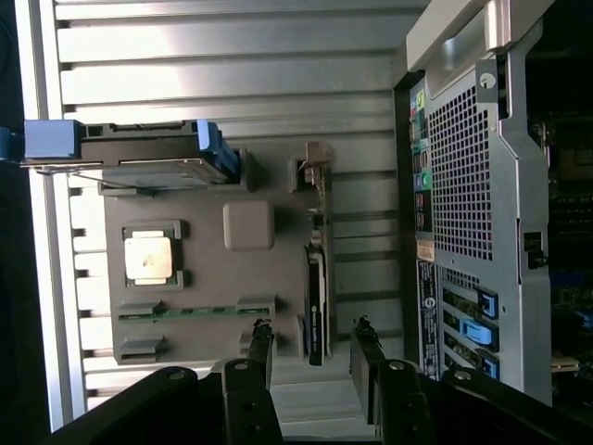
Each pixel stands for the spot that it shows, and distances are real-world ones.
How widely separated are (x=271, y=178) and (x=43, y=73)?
0.799ft

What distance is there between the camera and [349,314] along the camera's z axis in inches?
14.21

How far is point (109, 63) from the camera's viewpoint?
13.74 inches

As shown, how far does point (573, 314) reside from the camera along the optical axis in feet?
1.14

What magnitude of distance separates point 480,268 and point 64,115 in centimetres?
38.6

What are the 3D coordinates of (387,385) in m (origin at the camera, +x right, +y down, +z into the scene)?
(0.024, 0.041, 0.093)

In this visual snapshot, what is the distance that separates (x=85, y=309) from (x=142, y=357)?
82 mm

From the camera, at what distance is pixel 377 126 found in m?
0.36

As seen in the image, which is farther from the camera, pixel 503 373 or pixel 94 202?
pixel 94 202

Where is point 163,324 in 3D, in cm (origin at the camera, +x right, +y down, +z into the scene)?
(-12.7, 9.5, 35.0)

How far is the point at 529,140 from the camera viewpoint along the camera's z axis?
201 millimetres

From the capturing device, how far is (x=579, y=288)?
0.35 meters

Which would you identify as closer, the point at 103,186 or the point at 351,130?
the point at 103,186

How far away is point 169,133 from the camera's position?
19.8cm

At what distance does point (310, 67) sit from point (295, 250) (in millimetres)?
178

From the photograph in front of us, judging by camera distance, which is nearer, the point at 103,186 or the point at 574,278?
the point at 103,186

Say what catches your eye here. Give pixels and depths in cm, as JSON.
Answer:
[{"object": "tray", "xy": [366, 199], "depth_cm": 35.8}, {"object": "gpu", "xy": [317, 279], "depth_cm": 27.7}]

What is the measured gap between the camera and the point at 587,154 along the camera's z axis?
0.34 m
